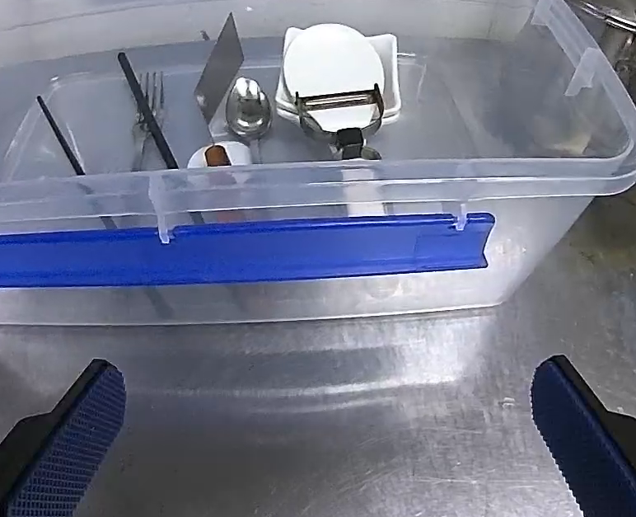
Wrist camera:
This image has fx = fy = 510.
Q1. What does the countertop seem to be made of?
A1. Stainless steel

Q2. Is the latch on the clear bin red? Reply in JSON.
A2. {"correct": false, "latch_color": "blue"}

Q3. Tell me: the peeler at x=340, y=110 or point x=73, y=350, which is nearer the camera?
A3. point x=73, y=350

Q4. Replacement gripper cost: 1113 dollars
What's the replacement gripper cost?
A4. 1113 dollars

Q5. How far is point x=411, y=477 away from point x=469, y=383 (centimeters)? Just the number.
A5. 5.3

Q6. Give the depth of point x=469, y=383 relative to the camera. Use centimeters. Just the number.
A6. 22.5

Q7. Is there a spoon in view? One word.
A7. Yes

